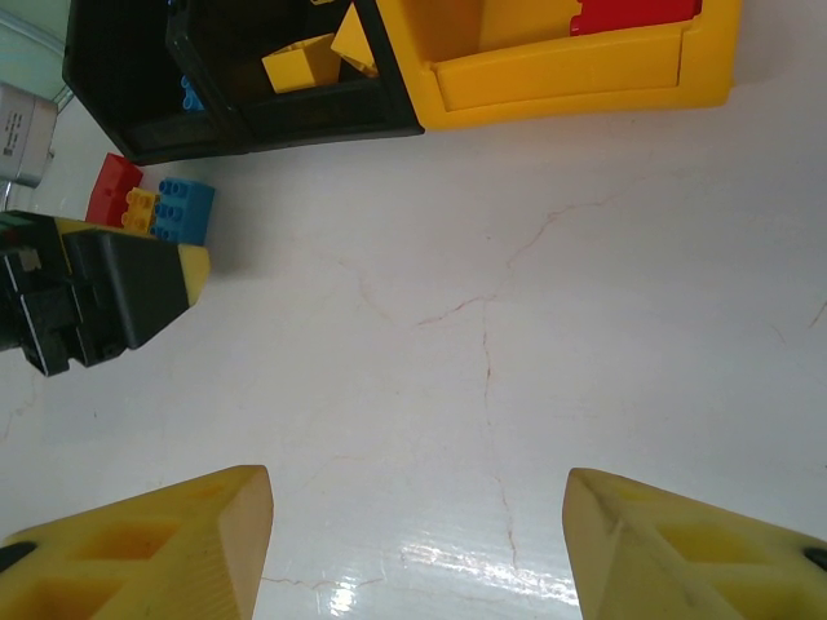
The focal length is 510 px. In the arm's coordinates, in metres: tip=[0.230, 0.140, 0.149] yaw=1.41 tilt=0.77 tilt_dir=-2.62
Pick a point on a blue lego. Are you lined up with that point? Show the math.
Blue lego: pixel (185, 207)
Where the gripper would land if it went straight down: (587, 422)
Offset right in the picture ≈ -0.255 m
Offset up in the picture ≈ 0.127 m
Picture right, in the arm's axes = (cos(yaw), sin(yaw)) = (cos(1.41), sin(1.41)) = (0.160, 0.987)
Picture up, in the arm's axes = (-sin(yaw), cos(yaw)) = (-0.987, 0.160)
Move = offset right × picture right + offset up × picture up = -0.255 × (0.160, 0.987) + 0.127 × (-0.987, 0.160) = (-0.166, -0.231) m
Goal = tip + move = (0.230, 0.140) + (-0.166, -0.231) = (0.064, -0.091) m
Length of the move = √((-0.166)² + (-0.231)²) = 0.284 m
Lined up (within 0.02 m)? 0.284 ≥ 0.02, so no
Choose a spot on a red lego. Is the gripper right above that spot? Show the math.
Red lego: pixel (119, 175)
Where the gripper would land if it went straight down: (587, 422)
Offset right in the picture ≈ -0.343 m
Offset up in the picture ≈ 0.167 m
Picture right, in the arm's axes = (cos(yaw), sin(yaw)) = (cos(1.41), sin(1.41)) = (0.160, 0.987)
Picture up, in the arm's axes = (-sin(yaw), cos(yaw)) = (-0.987, 0.160)
Move = offset right × picture right + offset up × picture up = -0.343 × (0.160, 0.987) + 0.167 × (-0.987, 0.160) = (-0.220, -0.312) m
Goal = tip + move = (0.230, 0.140) + (-0.220, -0.312) = (0.010, -0.172) m
Length of the move = √((-0.220)² + (-0.312)²) = 0.382 m
Lined up (within 0.02 m)? 0.382 ≥ 0.02, so no
